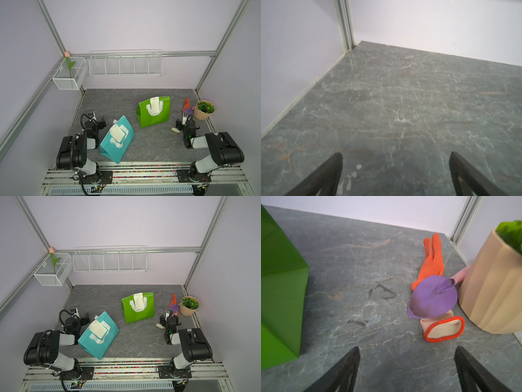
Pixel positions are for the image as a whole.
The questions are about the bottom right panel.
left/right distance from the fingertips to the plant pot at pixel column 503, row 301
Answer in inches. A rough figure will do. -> Right 5 inches.
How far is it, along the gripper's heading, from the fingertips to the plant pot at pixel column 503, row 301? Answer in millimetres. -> 68 millimetres.
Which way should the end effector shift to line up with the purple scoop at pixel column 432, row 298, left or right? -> Right.
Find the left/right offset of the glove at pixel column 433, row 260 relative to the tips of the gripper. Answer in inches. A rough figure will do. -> Right 2 inches.
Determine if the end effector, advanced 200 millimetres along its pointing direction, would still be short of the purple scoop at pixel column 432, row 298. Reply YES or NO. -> NO.
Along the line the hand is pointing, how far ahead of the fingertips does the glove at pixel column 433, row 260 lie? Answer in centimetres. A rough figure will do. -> 18 centimetres.
